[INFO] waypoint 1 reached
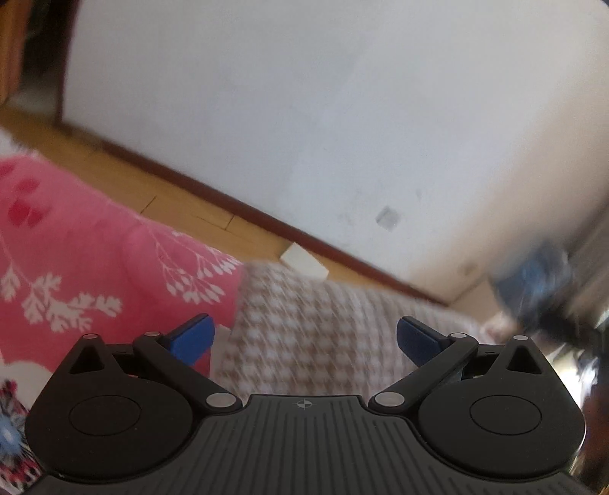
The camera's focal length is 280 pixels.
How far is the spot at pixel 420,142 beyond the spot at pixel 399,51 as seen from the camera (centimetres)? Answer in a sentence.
The spot at pixel 420,142 is farther by 18.9 cm.
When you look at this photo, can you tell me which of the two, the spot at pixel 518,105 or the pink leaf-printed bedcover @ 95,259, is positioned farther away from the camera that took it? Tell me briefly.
Farther: the spot at pixel 518,105
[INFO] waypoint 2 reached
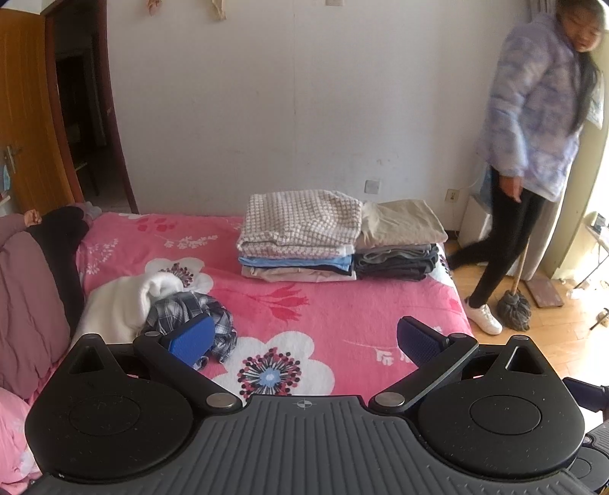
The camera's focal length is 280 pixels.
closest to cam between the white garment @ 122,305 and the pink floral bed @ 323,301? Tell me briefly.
Going with the white garment.
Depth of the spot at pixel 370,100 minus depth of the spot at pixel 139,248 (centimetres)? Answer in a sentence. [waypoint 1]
The spot at pixel 370,100 sits 44.1 cm further back.
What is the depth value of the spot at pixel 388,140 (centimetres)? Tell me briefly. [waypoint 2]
134.2 cm from the camera.
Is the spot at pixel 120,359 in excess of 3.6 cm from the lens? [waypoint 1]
Yes.
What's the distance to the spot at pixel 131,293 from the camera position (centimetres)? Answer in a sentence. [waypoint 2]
That's 48.1 cm.
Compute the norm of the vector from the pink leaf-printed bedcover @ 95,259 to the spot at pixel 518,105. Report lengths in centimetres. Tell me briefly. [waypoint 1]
Around 117.9 cm.
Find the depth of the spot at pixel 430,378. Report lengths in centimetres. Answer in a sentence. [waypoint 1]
The spot at pixel 430,378 sits about 7.1 cm away.
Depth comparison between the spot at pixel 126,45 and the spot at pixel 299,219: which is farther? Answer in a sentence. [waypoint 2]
The spot at pixel 126,45, it's more distant.
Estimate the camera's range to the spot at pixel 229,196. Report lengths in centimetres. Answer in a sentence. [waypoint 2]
It's about 163.1 cm away.
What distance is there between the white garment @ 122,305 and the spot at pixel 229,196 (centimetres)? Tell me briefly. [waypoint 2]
121.5 cm or so.
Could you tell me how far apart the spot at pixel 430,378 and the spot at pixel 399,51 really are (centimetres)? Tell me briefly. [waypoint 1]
Looks like 89.5 cm.
